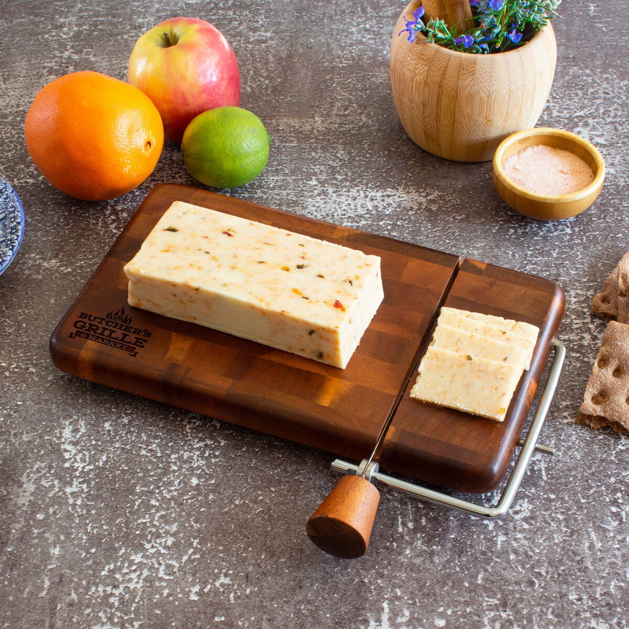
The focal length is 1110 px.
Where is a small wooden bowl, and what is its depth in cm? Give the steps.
Location: (545, 201)
Edge pixels: (492, 170), (603, 180)
Apparent span = √((603 − 492)² + (180 − 170)²) = 111 px
Real span ≈ 7.2 cm
Distance = focal length × real span / apparent span = 1110 × 7.2 / 111 = 72.0 cm
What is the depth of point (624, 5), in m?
0.91
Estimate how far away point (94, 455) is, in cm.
62.9
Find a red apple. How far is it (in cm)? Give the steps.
Location: (184, 71)
Edge pixels: (161, 22), (203, 110)
Apparent span = √((203 − 161)² + (110 − 22)²) = 98 px
Real span ≈ 6.6 cm
Distance = focal length × real span / apparent span = 1110 × 6.6 / 98 = 74.8 cm
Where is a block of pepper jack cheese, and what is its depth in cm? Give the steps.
Location: (256, 282)
Edge pixels: (137, 252), (375, 310)
Apparent span = √((375 − 137)² + (310 − 252)²) = 245 px
Real span ≈ 14.1 cm
Distance = focal length × real span / apparent span = 1110 × 14.1 / 245 = 63.9 cm
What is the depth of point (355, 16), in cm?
90.8
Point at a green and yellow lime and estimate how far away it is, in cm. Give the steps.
Location: (225, 147)
Edge pixels: (182, 153), (270, 140)
Apparent span = √((270 − 182)² + (153 − 140)²) = 89 px
Real span ≈ 5.8 cm
Distance = focal length × real span / apparent span = 1110 × 5.8 / 89 = 72.3 cm
